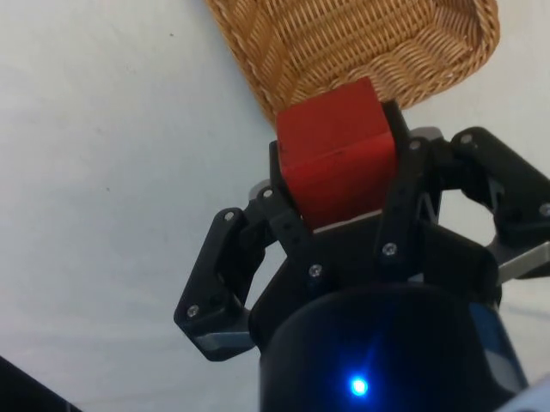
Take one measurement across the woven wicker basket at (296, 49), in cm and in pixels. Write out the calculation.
Real size ~ 19.7 cm
Edges: (237, 60), (486, 60)
Size in the image = 486 - 237 = 249 px
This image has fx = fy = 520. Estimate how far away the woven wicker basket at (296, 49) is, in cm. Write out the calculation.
Depth = focal length * real size / size in the image = 520 * 19.7 / 249 = 41.1 cm
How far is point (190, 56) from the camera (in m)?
0.46
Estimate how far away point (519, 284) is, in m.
0.69
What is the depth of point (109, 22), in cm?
44.0
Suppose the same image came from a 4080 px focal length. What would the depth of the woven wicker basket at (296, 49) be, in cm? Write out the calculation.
Depth = focal length * real size / size in the image = 4080 * 19.7 / 249 = 322.8 cm
